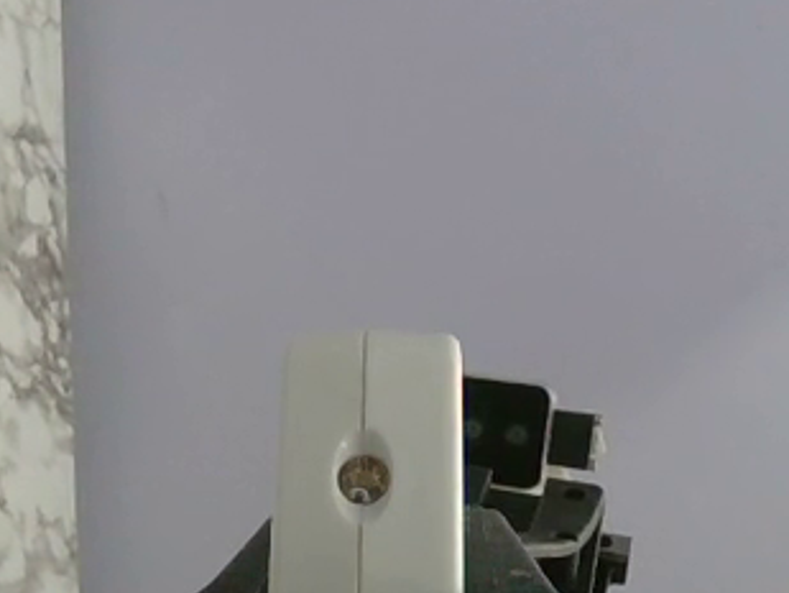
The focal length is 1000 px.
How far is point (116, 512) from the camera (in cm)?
83.8
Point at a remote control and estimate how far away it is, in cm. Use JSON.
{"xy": [371, 512], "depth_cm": 10.0}
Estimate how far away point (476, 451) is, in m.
0.390
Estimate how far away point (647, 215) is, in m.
0.879
